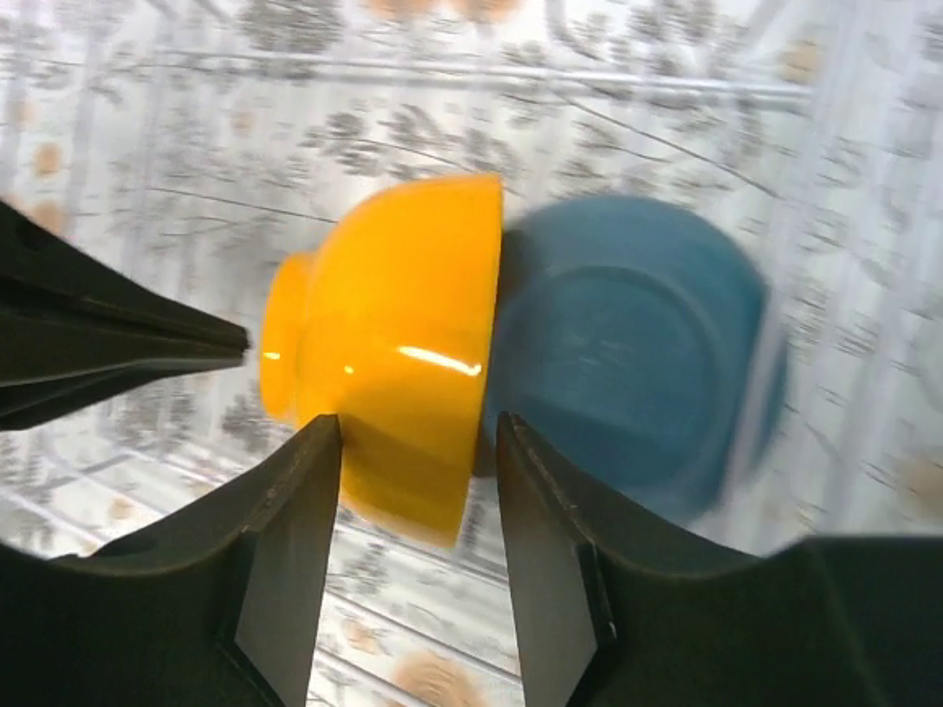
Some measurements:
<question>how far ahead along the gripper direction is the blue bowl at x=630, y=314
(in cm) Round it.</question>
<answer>Approximately 6 cm</answer>
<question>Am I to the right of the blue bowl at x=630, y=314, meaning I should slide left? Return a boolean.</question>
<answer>False</answer>
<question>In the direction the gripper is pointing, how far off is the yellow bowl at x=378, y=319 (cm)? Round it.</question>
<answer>Approximately 2 cm</answer>
